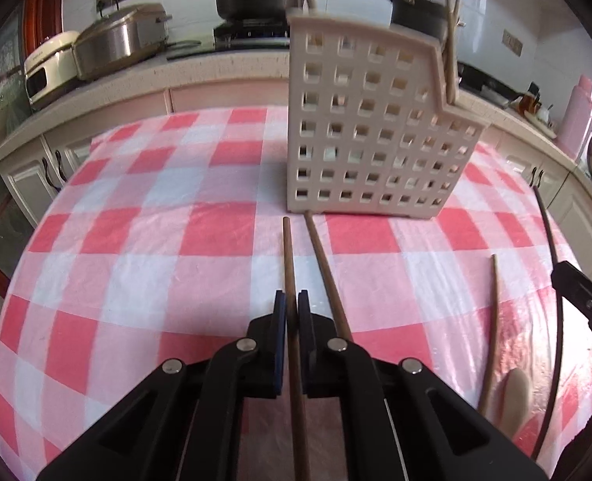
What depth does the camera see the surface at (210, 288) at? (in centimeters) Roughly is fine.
The depth is 15 centimeters.
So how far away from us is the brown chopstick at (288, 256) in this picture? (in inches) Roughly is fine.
That's 6 inches.
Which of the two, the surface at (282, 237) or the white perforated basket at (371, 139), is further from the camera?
Farther: the surface at (282, 237)
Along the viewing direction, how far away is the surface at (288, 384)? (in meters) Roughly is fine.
About 0.11 meters.
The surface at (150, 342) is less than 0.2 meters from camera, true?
Yep
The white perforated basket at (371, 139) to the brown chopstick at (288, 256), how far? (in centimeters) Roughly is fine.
About 10 centimeters, straight-line.
